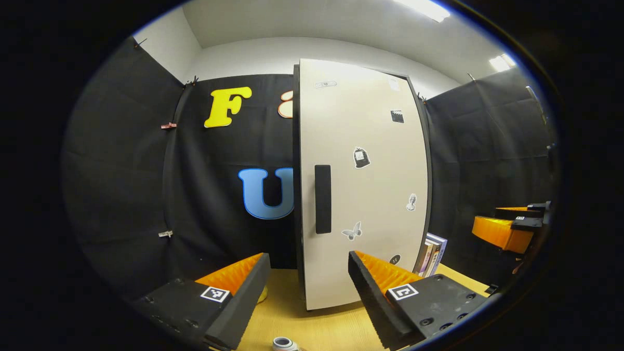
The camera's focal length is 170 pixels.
Prompt: please estimate depth for the spot at (204,118)
Answer in inches. Roughly is fine.
Response: approximately 31 in

Prompt: distance from camera to the spot at (407,275)? Answer in inches. Roughly is fine.
Response: approximately 3 in

Prompt: Between the spot at (178,185) and the spot at (407,275), how far is it? Answer in inches. Roughly is fine.
Response: approximately 42 in

